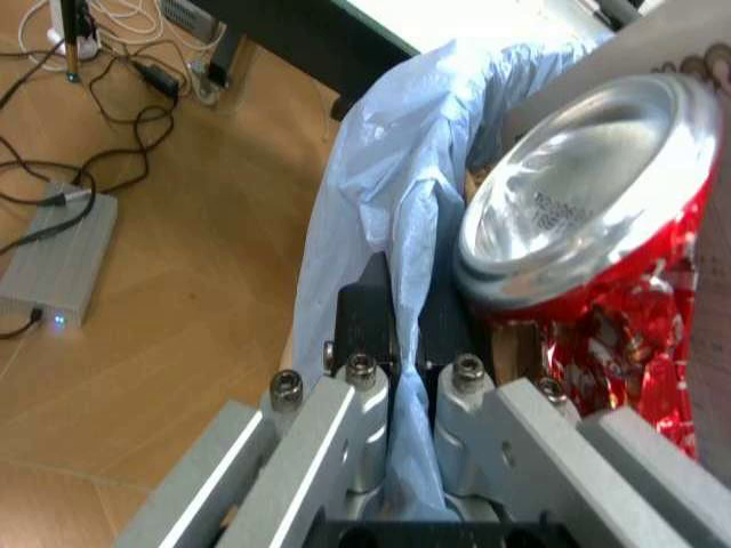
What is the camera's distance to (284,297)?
1054mm

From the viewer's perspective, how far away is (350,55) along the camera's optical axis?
21.9 centimetres

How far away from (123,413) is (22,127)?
64.5 cm

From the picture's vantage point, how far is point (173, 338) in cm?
85.9

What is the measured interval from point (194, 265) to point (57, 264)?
0.282 m

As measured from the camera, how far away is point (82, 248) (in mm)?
817

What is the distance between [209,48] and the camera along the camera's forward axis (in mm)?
1402

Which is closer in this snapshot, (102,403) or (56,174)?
(102,403)

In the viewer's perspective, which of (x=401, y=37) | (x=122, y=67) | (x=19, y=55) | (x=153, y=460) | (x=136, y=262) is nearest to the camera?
(x=401, y=37)

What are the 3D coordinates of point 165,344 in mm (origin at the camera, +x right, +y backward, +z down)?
(-454, -843, 115)

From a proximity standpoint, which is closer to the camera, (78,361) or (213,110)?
(78,361)

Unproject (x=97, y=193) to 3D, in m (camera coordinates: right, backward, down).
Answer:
(-0.650, -0.896, -0.154)

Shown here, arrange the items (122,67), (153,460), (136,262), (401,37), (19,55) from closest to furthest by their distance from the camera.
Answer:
(401,37)
(153,460)
(136,262)
(19,55)
(122,67)

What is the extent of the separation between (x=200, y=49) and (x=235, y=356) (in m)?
0.966

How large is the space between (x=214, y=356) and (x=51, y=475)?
0.328 metres

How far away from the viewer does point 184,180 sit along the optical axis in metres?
1.080

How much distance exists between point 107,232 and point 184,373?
0.316 meters

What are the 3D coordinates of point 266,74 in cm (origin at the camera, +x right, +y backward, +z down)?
(-39.5, -151.1, -62.5)

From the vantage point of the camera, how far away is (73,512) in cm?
64.4

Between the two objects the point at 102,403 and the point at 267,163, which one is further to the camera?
the point at 267,163

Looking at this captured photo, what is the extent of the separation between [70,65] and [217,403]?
33.45 inches

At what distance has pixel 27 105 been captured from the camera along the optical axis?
957 millimetres

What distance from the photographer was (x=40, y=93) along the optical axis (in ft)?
3.250
